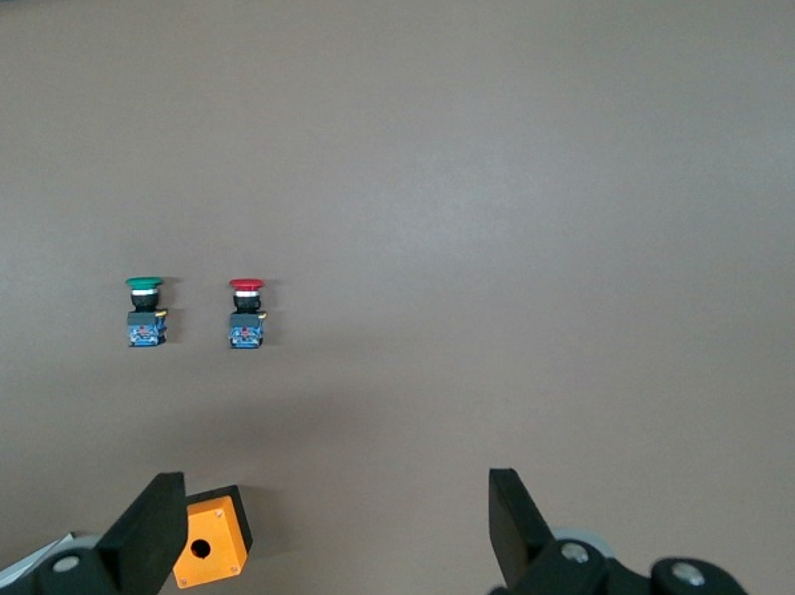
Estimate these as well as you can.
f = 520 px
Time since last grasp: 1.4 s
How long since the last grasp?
It has been 1.4 s since the last grasp.

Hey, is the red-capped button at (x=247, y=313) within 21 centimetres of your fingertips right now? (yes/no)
no

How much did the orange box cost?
I can't tell its cost from the photo.

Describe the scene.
Two push-button switches with blue bases, one capped in green and one in red, lie on a plain gray surface. Black gripper fingers show at the bottom left and bottom right. Near the left finger is an orange and black block with a round dark hole.

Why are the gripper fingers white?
They're black, not white.

